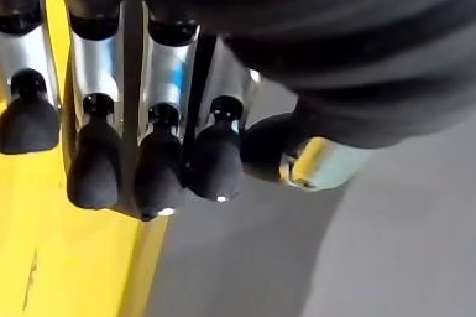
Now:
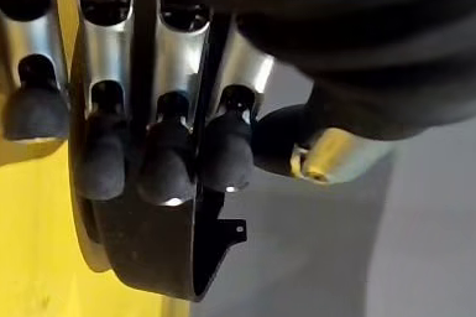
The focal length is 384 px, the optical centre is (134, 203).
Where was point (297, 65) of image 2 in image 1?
on the gripper
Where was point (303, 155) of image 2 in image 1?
on the gripper
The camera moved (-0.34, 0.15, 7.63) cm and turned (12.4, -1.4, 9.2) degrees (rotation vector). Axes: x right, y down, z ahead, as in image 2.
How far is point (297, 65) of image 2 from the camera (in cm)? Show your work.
Match in image 1: it moves with the camera, so can't triangulate
Depth by eye ~ 6.4 cm
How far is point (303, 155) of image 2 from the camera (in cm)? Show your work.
Match in image 1: it moves with the camera, so can't triangulate
Depth by eye ~ 9.8 cm
